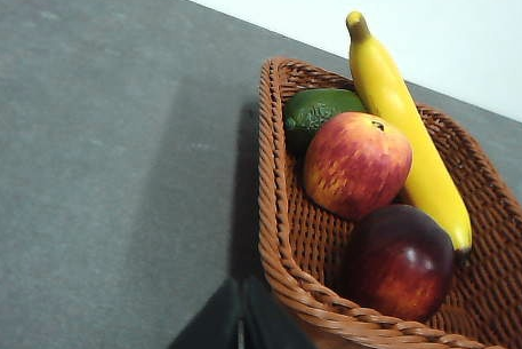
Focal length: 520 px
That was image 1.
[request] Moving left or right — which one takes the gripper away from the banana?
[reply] Left
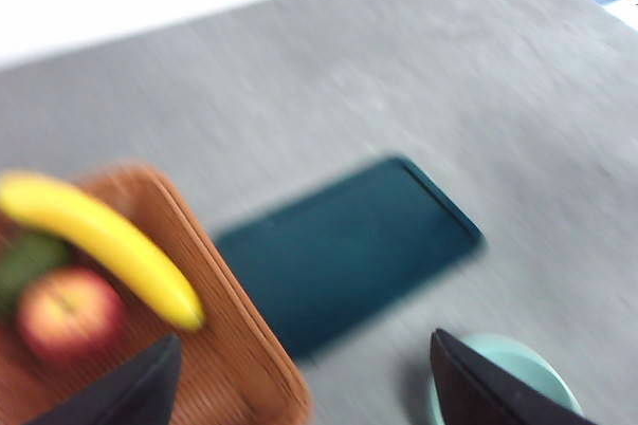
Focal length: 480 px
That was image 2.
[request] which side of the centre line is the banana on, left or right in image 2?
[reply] Left
